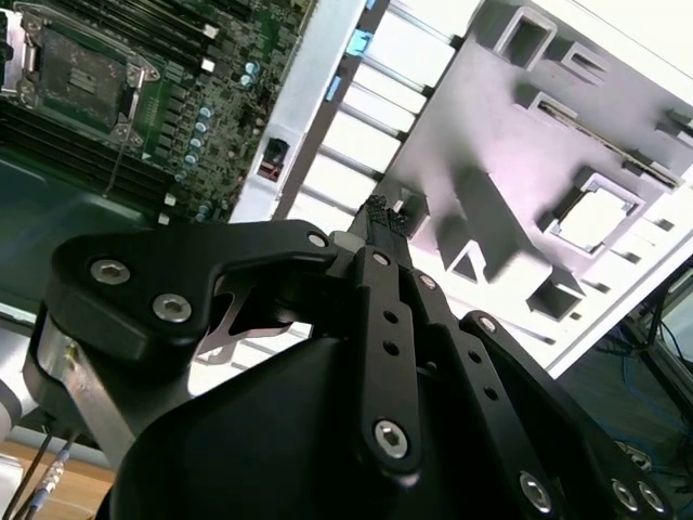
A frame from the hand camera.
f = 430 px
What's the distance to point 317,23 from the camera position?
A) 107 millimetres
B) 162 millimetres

B

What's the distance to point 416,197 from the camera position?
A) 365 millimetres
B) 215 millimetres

A

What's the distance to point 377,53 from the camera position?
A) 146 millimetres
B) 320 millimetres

B

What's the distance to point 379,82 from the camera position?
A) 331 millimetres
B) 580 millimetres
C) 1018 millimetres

A

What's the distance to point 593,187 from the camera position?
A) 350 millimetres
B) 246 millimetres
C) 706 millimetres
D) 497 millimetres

A

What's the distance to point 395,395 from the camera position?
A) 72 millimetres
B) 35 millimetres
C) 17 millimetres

A

